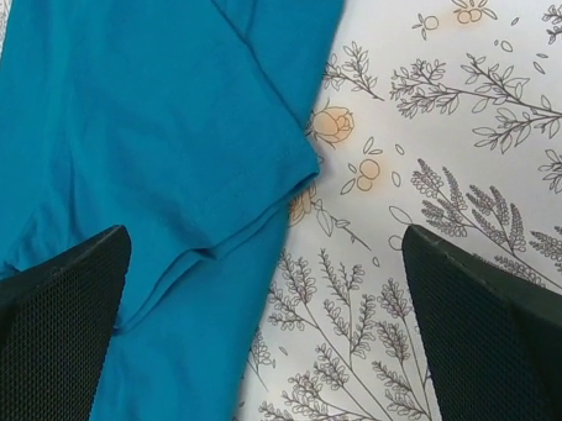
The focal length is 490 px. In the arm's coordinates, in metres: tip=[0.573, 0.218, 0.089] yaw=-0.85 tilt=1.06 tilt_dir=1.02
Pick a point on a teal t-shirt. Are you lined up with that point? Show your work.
Teal t-shirt: pixel (177, 6)
Where the gripper would land if lowered straight down: (340, 233)
Gap right in the image: about -0.082 m
Gap up in the image: about 0.114 m
Image right, in the arm's axes = (cos(yaw), sin(yaw)) = (cos(-0.85), sin(-0.85)) = (0.660, -0.751)
Image up, in the arm's axes = (-sin(yaw), cos(yaw)) = (0.751, 0.660)
Move = gap right * image right + gap up * image up = -0.082 * (0.660, -0.751) + 0.114 * (0.751, 0.660) = (0.031, 0.137) m
New position = tip + move = (0.573, 0.218) + (0.031, 0.137) = (0.604, 0.355) m
Length of the move = sqrt(0.031^2 + 0.137^2) = 0.140 m
Lined up (within 0.02 m)? 0.140 >= 0.02, so no
